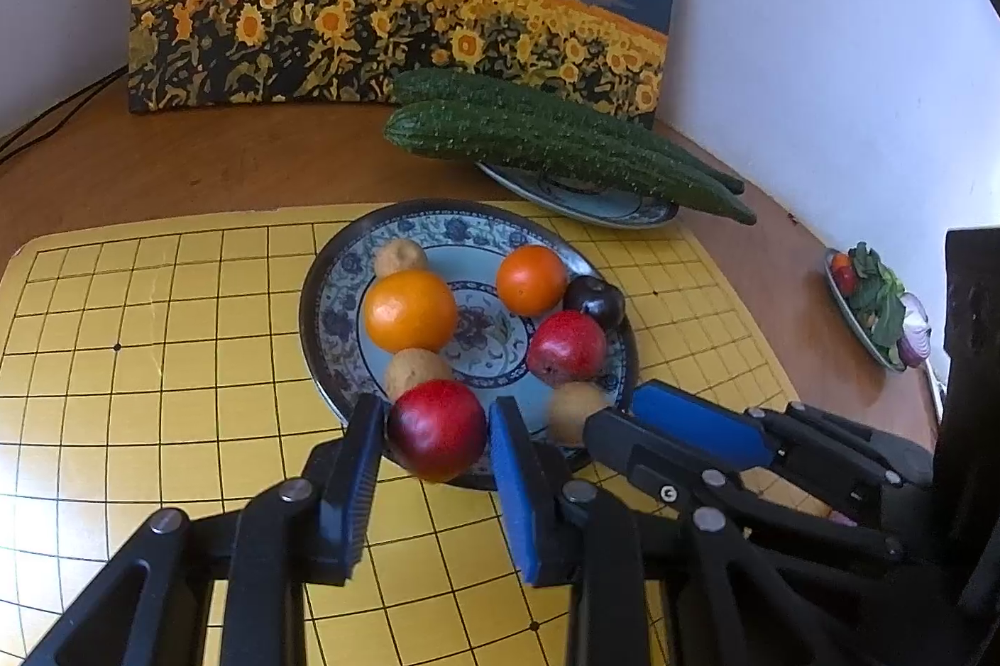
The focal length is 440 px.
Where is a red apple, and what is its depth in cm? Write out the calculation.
Pixel: (437, 424)
Endpoints: (395, 456), (479, 404)
Apparent span = √((479 − 395)² + (456 − 404)²) = 99 px
Physical span ≈ 2.7 cm
Depth = focal length × physical span / apparent span = 440 × 2.7 / 99 = 12.0 cm
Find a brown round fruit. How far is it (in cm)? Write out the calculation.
Pixel: (414, 367)
Endpoints: (384, 381), (442, 358)
Apparent span = √((442 − 384)² + (381 − 358)²) = 62 px
Physical span ≈ 2.2 cm
Depth = focal length × physical span / apparent span = 440 × 2.2 / 62 = 15.6 cm
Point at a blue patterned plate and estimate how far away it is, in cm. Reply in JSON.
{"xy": [516, 181], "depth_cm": 26.4}
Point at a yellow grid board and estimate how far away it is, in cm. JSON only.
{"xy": [141, 376], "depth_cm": 14.6}
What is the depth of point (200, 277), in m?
0.183
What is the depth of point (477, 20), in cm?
30.7
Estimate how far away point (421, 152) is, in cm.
23.5
